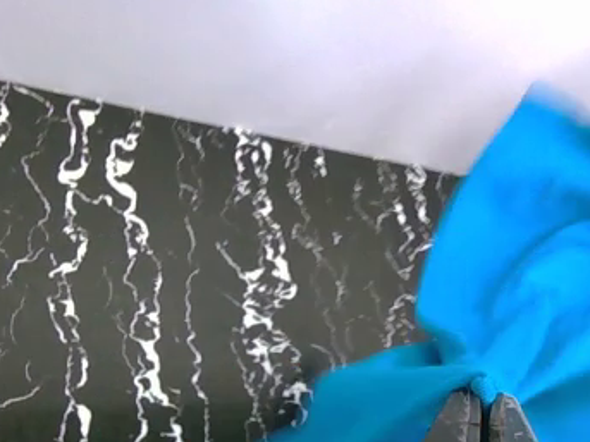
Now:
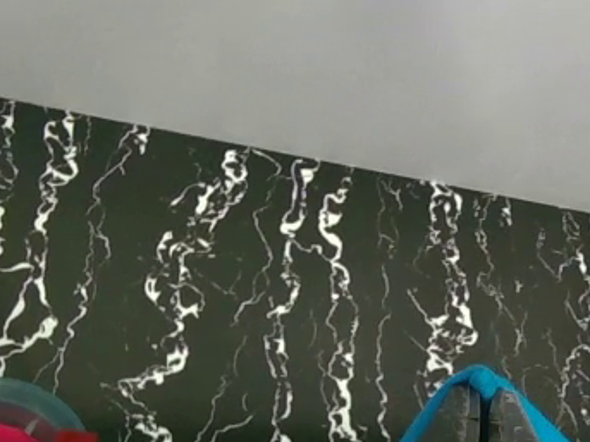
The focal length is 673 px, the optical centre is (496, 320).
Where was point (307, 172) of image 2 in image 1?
[86, 115]
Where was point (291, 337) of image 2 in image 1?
[81, 298]
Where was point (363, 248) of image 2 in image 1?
[162, 199]
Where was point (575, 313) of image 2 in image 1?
[396, 264]
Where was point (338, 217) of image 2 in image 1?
[129, 165]
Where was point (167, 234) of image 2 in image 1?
out of view
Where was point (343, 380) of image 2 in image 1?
[148, 342]
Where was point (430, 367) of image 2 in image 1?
[248, 323]
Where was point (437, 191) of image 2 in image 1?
[243, 139]
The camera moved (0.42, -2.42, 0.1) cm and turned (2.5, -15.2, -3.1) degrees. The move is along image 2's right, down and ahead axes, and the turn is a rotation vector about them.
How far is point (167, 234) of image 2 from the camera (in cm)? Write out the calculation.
In image 1: out of view, so can't triangulate
Estimated depth ≈ 64.9 cm
